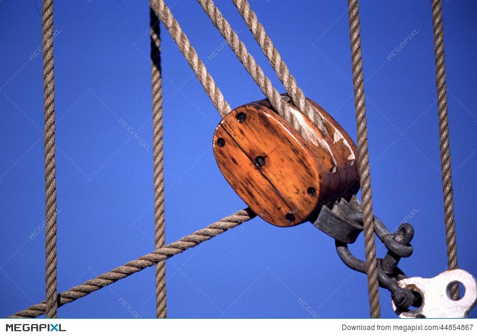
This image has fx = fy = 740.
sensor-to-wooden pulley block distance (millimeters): 1038
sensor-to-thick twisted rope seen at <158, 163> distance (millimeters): 1322
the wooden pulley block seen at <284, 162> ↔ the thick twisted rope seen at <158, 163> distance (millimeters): 352
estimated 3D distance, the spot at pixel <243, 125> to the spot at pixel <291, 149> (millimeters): 81
